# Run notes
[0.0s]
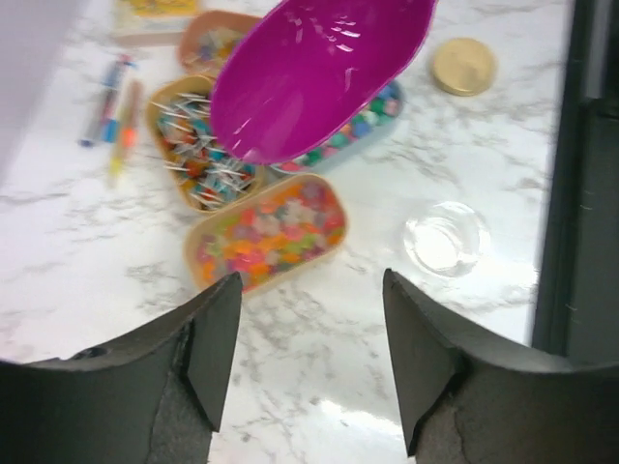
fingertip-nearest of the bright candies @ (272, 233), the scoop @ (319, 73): The scoop
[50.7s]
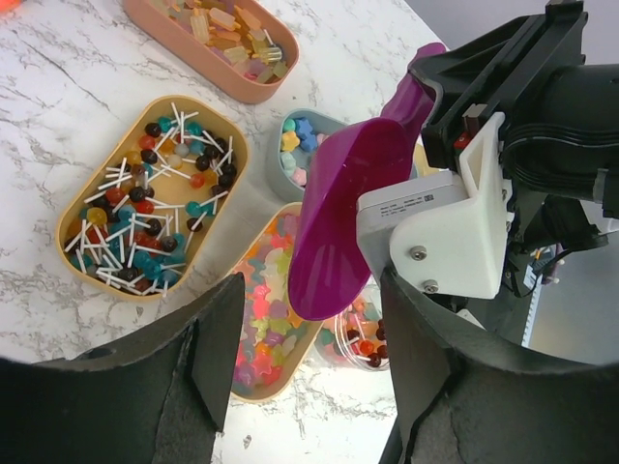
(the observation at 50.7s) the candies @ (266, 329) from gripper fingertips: 23.0 centimeters
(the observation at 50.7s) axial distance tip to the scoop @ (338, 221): 3.5 centimeters
